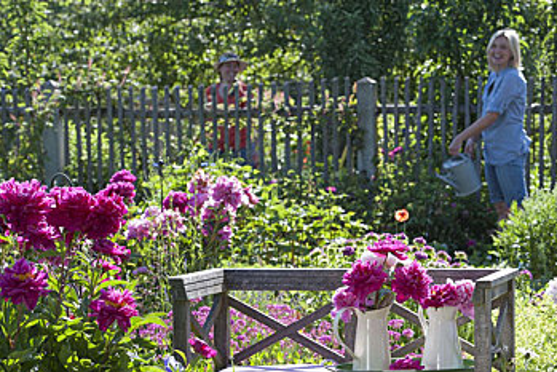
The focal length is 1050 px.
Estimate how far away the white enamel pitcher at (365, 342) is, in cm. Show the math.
Opposite edges: (359, 309), (359, 371)
True span ≈ 20.5 cm
Span in pixels = 371 - 309 = 62 px
Depth = focal length · true span / span in pixels = 1050 · 20.5 / 62 = 347.2 cm
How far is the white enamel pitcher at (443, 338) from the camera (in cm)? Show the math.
Opposite edges: (437, 307), (442, 370)
True span ≈ 20.8 cm
Span in pixels = √((442 - 437)² + (370 - 307)²) = 63 px
Depth = focal length · true span / span in pixels = 1050 · 20.8 / 63 = 346.7 cm
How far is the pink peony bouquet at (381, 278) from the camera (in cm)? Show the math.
Opposite edges: (332, 304), (431, 278)
True span ≈ 32.7 cm
Span in pixels = √((431 - 332)² + (304 - 278)²) = 102 px
Depth = focal length · true span / span in pixels = 1050 · 32.7 / 102 = 336.6 cm
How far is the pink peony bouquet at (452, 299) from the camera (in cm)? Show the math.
Opposite edges: (420, 302), (473, 302)
True span ≈ 17.2 cm
Span in pixels = 473 - 420 = 53 px
Depth = focal length · true span / span in pixels = 1050 · 17.2 / 53 = 340.8 cm
